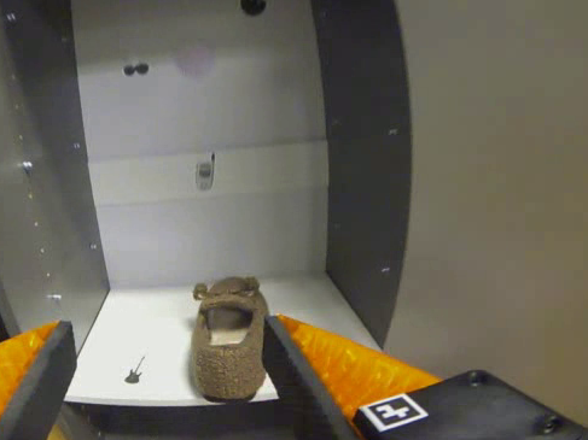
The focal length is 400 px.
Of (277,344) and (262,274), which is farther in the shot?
(262,274)

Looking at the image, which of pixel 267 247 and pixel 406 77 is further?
pixel 267 247

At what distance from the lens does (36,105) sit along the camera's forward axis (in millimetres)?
322

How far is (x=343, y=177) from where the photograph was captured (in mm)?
520

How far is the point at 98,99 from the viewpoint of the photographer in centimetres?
47.0

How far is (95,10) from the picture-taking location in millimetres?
425

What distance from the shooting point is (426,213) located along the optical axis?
0.328 meters

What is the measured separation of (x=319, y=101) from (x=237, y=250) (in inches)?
10.89

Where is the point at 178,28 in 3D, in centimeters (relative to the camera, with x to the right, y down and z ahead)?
(-14.7, -30.3, 46.8)

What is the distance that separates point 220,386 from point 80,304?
214 millimetres

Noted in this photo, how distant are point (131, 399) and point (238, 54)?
508mm

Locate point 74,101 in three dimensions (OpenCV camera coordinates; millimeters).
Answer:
(-282, -175, 435)

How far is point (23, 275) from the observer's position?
0.281 metres

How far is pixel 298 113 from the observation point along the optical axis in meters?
0.547

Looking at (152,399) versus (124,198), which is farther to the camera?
(124,198)

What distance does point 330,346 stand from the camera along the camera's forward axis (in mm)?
130

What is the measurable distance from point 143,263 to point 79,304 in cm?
16.1

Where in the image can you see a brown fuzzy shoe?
(228, 342)
